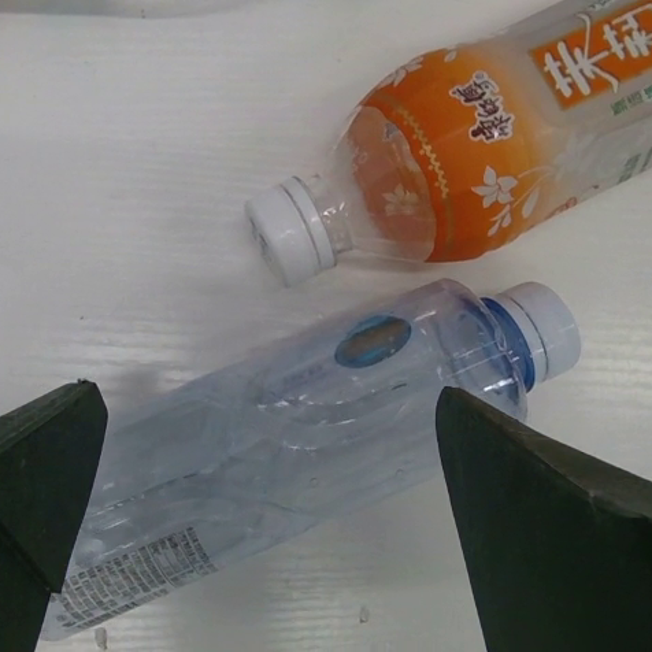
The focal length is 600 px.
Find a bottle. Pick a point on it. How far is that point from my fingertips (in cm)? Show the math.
Where the fingertips would meet: pixel (267, 396), depth ~ 14.9 cm
Bottle: pixel (292, 439), depth ~ 16.8 cm
Ahead = object depth - fingertip depth = 16.8 - 14.9 = 1.9 cm
Right of the fingertips ~ 0.6 cm
Down from the fingertips ~ 1.4 cm
Distance = sqrt(ahead**2 + right**2 + down**2) = sqrt(1.9**2 + 0.6**2 + 1.4**2) = 2.4 cm
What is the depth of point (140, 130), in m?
0.216
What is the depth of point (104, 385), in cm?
21.0
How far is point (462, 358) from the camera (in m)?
0.175
